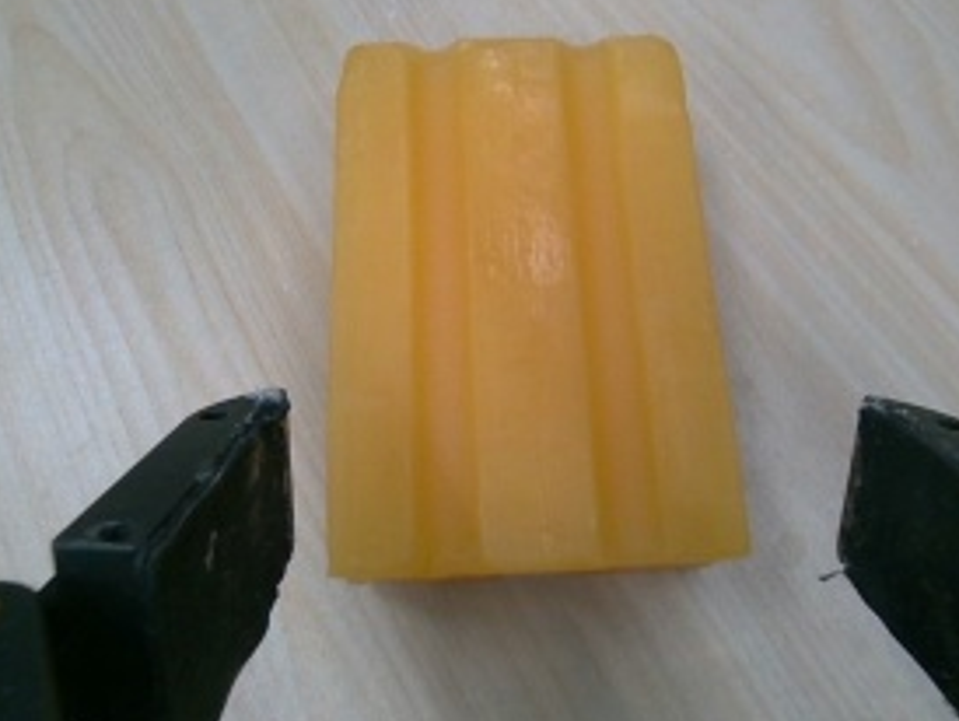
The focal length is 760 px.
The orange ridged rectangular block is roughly 6.9 cm across.
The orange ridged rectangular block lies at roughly 13.1 cm from the camera.
